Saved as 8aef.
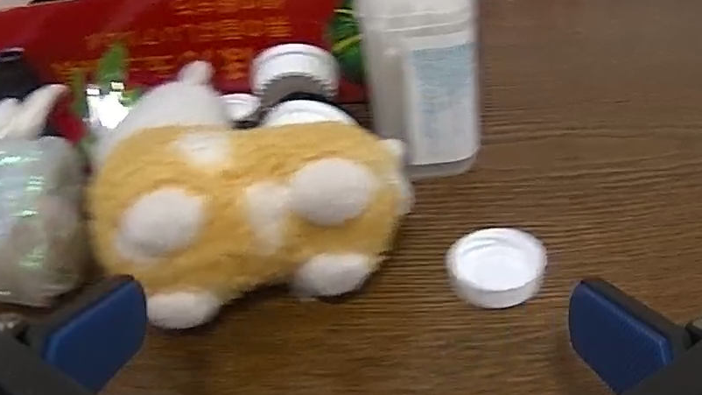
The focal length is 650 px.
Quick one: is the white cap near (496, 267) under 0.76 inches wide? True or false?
false
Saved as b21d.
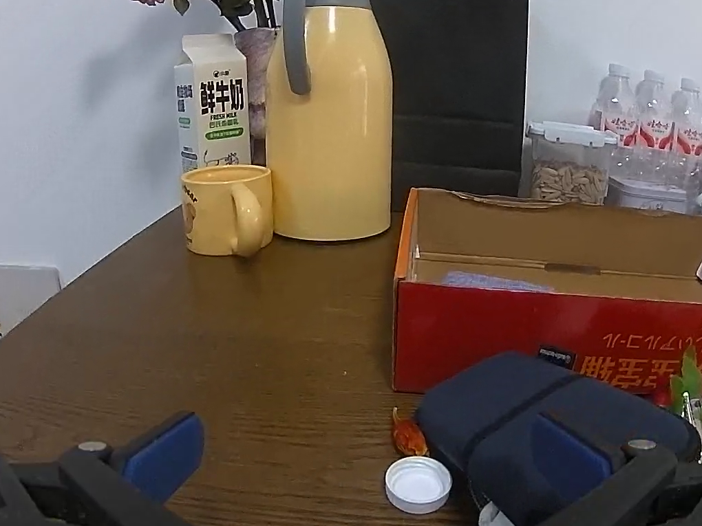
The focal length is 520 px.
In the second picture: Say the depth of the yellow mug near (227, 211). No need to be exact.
approximately 19 inches
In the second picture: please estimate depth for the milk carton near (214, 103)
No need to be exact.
approximately 22 inches
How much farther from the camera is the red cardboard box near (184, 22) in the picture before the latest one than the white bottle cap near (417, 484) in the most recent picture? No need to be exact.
4 inches
